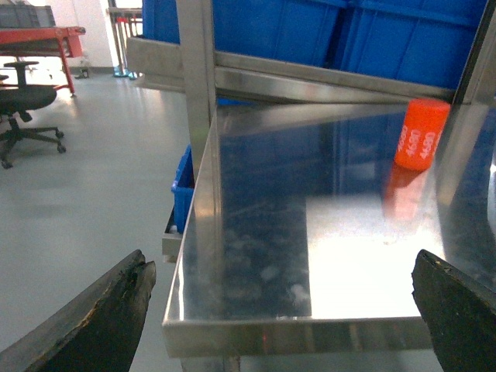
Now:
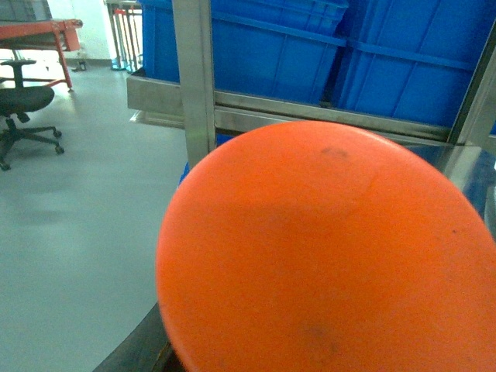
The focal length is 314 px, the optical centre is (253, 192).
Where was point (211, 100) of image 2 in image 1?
[211, 58]
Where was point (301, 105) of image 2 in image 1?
[303, 66]
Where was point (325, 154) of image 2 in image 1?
moved
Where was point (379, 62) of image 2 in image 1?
[381, 20]
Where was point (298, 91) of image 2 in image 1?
[299, 56]
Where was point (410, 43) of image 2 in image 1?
out of view
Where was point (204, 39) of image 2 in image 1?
out of view
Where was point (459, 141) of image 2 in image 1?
[465, 100]
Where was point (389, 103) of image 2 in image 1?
[392, 64]
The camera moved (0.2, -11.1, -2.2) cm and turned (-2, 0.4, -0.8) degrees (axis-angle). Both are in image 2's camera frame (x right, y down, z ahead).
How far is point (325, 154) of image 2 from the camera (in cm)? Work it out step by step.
Same point in image 1: it moved, so can't triangulate
Depth by eye ≈ 7.7 cm
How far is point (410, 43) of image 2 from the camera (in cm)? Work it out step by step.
Same point in image 1: out of view, so can't triangulate
Depth by eye ≈ 68.6 cm
